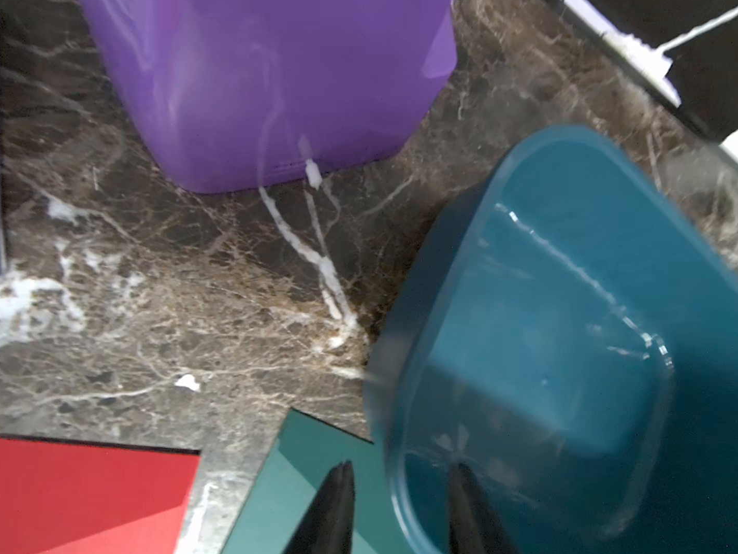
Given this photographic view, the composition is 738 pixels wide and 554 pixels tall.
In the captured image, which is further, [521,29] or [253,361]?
[521,29]

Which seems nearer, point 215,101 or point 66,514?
point 215,101

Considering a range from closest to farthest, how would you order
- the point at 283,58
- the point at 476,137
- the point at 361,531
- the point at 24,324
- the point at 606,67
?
the point at 283,58
the point at 24,324
the point at 361,531
the point at 476,137
the point at 606,67

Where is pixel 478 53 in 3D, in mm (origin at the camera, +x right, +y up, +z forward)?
(64, 120, 197)

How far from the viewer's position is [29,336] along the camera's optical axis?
13.5cm

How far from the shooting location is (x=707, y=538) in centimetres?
18.9

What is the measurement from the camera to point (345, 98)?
10.6 cm

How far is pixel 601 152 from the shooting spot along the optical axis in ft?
0.443

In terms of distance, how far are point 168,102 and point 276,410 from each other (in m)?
0.120

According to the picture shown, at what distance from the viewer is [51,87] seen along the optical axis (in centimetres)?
13.8

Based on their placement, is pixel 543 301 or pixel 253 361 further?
pixel 543 301

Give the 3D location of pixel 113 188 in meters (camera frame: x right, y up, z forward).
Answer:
(-0.098, 0.032, 0.143)

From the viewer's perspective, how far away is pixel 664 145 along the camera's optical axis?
0.248 m

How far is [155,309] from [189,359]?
2.3 centimetres

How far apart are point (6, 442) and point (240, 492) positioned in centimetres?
8.2

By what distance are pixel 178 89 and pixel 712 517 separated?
0.323 meters

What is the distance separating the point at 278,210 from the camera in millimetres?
162

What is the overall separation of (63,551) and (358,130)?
7.14 inches

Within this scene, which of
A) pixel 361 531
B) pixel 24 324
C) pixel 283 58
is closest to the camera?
pixel 283 58

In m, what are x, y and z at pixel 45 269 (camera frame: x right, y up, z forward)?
(-0.117, 0.002, 0.136)

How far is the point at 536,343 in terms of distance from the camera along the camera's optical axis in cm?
20.4

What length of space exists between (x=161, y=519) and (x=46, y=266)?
0.101 m

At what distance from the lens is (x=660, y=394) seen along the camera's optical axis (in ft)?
0.772
